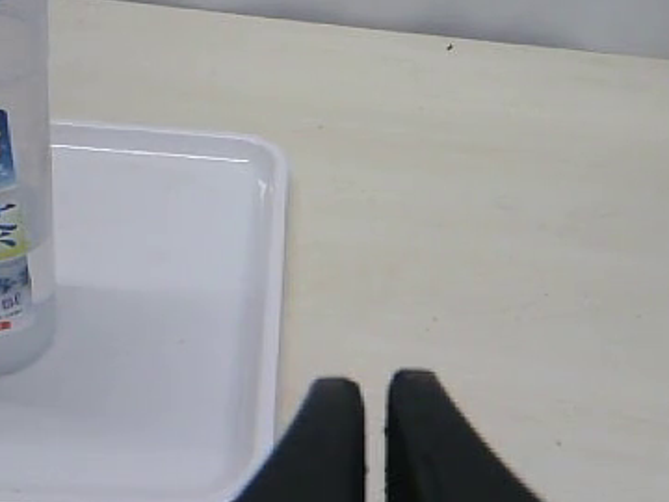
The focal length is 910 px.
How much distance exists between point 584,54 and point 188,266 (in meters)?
0.422

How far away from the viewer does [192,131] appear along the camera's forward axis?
1.776ft

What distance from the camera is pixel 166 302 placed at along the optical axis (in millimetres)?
428

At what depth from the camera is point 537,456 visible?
1.242 ft

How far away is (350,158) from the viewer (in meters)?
0.550

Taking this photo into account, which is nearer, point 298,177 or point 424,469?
point 424,469

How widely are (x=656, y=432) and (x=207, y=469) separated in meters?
0.194

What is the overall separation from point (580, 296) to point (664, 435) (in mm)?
93

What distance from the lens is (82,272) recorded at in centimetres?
43.6

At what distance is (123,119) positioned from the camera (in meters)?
0.554

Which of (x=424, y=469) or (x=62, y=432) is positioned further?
(x=62, y=432)

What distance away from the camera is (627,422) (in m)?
0.402

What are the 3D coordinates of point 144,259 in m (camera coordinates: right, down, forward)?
(-0.093, 0.004, 0.450)

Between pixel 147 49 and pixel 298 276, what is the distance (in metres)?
0.261

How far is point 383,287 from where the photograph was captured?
0.454 metres

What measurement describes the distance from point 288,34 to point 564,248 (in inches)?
11.45

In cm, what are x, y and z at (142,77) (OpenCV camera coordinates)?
(-12.6, -11.4, 59.9)

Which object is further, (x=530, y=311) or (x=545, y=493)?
(x=530, y=311)

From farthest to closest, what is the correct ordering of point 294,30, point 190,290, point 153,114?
point 294,30 > point 153,114 > point 190,290

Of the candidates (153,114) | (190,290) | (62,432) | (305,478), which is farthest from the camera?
(153,114)

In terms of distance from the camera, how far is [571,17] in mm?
719

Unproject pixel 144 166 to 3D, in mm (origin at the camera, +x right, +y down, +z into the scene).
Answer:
(-107, -48, 516)

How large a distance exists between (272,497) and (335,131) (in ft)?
1.641
